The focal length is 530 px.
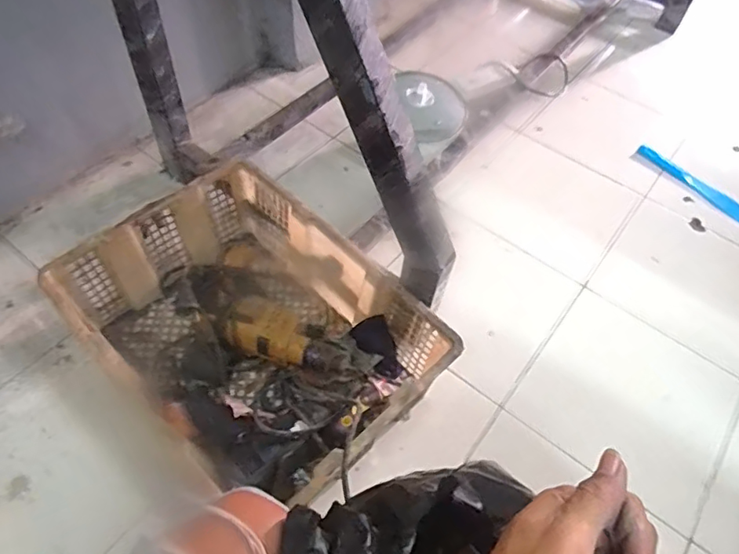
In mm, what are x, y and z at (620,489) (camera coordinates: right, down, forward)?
(137, 116, 291)

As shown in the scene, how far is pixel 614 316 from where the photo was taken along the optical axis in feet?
3.048

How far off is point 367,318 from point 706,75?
1.261 meters

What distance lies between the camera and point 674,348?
901mm

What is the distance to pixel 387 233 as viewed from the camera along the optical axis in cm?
88.2

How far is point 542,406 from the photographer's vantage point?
32.35 inches

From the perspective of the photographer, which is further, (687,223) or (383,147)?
(687,223)

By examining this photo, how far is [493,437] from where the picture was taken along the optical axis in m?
0.793

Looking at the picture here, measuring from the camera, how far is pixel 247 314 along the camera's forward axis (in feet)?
2.590

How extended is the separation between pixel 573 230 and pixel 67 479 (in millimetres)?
942

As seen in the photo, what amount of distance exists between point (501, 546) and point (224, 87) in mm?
1163

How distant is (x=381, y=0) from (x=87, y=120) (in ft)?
2.733

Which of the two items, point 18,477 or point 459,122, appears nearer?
point 18,477

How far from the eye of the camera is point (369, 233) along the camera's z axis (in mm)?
858

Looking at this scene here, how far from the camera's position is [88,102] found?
3.004 feet

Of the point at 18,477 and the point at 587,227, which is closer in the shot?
the point at 18,477

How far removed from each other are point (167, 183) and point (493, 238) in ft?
2.096

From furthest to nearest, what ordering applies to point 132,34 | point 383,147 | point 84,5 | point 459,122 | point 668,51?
point 668,51 > point 459,122 > point 132,34 > point 84,5 > point 383,147

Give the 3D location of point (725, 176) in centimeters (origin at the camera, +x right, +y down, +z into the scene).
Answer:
(75.0, -21.2, 112.6)

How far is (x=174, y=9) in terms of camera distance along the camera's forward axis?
97.0cm

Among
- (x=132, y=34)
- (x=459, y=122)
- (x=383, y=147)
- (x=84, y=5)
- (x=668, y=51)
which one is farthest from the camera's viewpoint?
(x=668, y=51)

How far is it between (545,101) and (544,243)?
384 millimetres

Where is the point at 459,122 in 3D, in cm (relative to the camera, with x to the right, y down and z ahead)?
(17.3, -29.8, 103.1)
